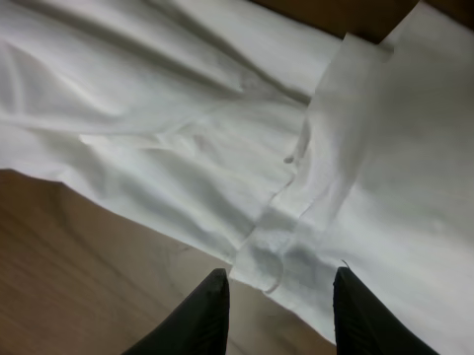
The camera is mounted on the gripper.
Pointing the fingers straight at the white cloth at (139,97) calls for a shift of 8.6 centimeters to the left and 3.5 centimeters up.
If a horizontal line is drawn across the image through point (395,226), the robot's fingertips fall below it.
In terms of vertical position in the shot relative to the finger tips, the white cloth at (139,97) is further up.
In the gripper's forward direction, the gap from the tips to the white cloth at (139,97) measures 12.2 centimeters.
